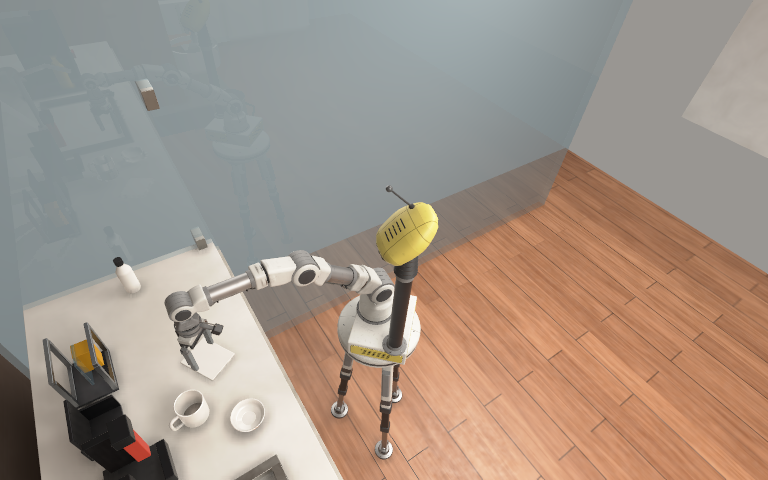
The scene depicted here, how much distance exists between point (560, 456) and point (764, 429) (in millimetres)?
1286

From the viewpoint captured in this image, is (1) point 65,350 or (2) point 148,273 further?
(2) point 148,273

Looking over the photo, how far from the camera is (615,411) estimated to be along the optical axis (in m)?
2.506

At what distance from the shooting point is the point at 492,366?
2664 millimetres

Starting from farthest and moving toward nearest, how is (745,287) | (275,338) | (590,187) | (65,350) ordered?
(590,187)
(745,287)
(275,338)
(65,350)

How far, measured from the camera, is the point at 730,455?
2.368 meters

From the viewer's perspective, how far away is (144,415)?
140.1 centimetres

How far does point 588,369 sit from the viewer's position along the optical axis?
269.0 centimetres

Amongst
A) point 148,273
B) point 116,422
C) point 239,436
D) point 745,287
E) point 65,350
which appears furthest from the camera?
point 745,287

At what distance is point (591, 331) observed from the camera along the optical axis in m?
2.894

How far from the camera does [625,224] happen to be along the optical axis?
3.702 meters

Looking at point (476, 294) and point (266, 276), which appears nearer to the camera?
point (266, 276)

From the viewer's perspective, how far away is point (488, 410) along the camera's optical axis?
2464 millimetres

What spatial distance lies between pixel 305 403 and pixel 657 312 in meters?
2.531

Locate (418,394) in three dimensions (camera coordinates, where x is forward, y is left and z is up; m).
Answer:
(2.506, -0.205, -0.916)

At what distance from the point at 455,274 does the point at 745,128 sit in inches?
160.41

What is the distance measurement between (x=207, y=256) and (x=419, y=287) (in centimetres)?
159.7

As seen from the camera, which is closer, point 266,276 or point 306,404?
point 266,276

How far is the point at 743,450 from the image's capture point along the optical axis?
2392 millimetres

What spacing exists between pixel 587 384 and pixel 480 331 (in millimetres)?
708

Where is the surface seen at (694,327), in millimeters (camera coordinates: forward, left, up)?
(2970, -2182, -615)

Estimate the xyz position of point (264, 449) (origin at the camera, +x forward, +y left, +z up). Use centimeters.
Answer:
(135.0, 38.2, -66.9)

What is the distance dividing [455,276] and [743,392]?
6.283ft
